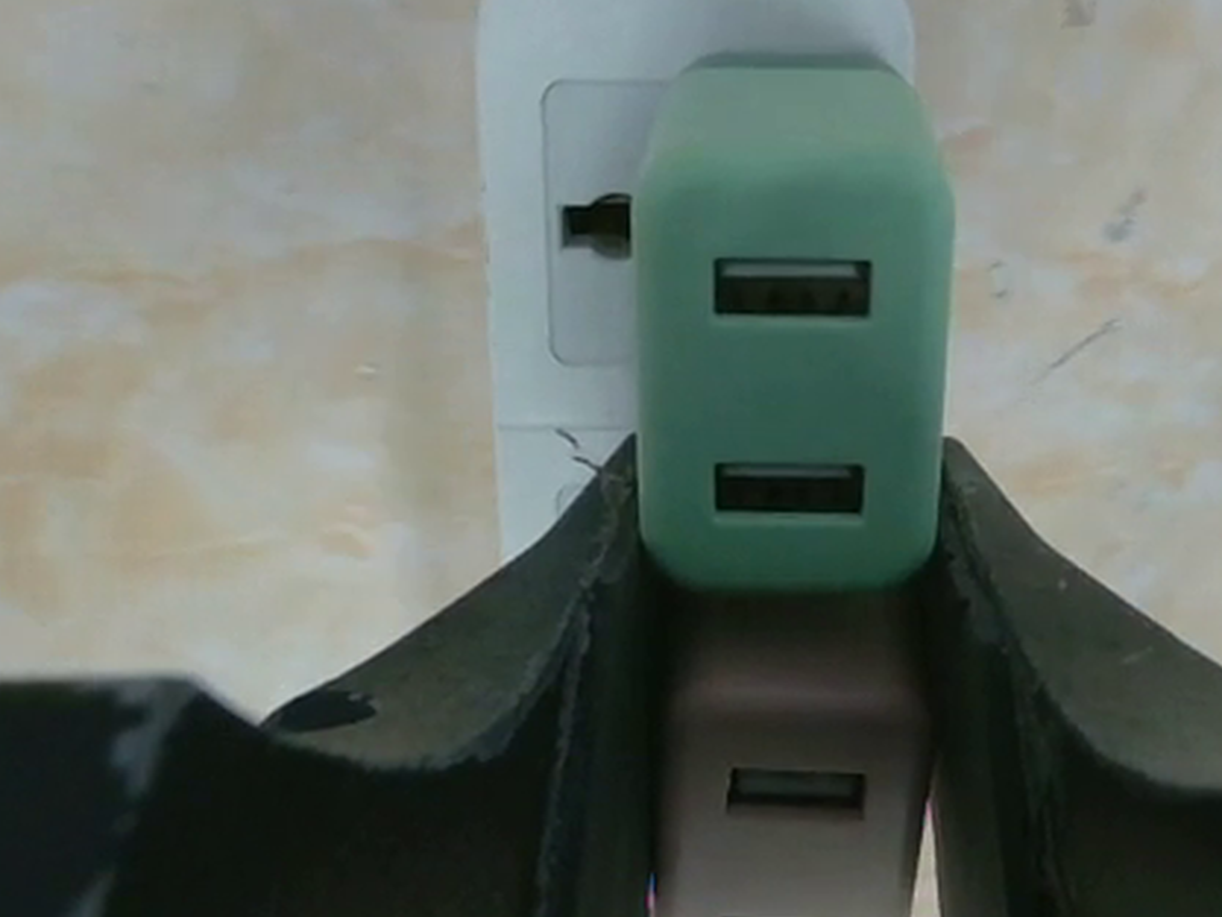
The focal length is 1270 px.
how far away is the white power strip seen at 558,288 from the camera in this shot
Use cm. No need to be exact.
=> About 14 cm.
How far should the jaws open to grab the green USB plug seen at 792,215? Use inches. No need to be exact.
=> About 1 in.
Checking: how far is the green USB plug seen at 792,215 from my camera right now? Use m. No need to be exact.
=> About 0.10 m.
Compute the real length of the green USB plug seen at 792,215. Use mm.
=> About 49 mm.
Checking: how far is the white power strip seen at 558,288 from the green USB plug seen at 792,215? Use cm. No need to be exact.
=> About 5 cm.
